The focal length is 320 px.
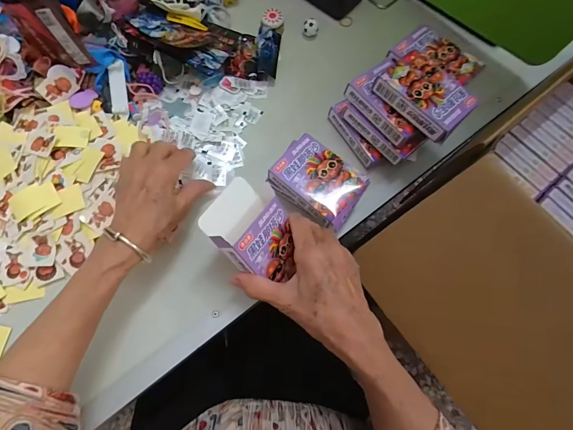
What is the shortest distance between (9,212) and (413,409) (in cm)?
45.5

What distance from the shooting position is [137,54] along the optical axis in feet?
1.28

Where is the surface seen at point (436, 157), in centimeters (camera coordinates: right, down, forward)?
(18.5, -7.1, 42.1)

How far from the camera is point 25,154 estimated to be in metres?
0.35

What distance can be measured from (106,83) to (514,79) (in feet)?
1.74

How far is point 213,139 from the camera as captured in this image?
0.40 m

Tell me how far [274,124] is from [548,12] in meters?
0.35

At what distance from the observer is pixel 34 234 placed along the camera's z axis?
1.100 feet

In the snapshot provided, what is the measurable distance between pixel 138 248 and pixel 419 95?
12.43 inches

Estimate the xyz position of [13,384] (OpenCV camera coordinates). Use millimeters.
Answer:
(-200, 124, 217)

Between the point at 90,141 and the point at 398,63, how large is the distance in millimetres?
365

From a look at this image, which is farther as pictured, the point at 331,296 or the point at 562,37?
the point at 562,37

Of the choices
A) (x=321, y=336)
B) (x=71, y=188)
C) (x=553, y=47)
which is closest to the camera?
(x=321, y=336)

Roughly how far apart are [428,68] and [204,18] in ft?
0.99

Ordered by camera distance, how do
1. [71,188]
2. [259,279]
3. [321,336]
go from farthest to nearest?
[71,188], [259,279], [321,336]

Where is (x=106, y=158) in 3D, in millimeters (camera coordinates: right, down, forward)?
(-212, -67, 358)

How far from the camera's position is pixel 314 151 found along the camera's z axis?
1.202ft

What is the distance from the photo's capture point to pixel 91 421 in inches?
11.80

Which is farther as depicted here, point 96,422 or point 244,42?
point 244,42

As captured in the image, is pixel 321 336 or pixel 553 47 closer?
pixel 321 336

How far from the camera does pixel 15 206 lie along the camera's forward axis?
0.34m

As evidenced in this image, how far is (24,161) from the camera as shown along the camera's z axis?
34.7cm

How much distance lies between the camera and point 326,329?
266mm
